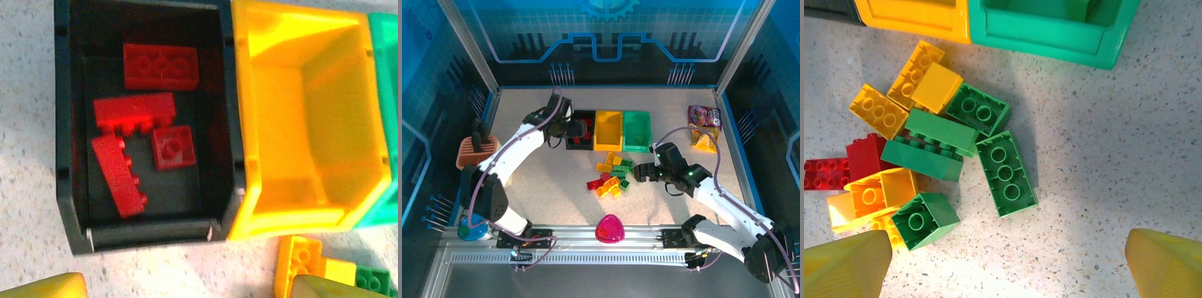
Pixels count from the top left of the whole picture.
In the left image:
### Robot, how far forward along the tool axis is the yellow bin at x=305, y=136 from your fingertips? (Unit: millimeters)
224 millimeters

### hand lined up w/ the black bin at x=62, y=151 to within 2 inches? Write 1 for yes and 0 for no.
0

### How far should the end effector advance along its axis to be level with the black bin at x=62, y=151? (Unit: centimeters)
9.6 centimeters

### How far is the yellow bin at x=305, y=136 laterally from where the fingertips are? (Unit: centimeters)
11.9 centimeters to the right

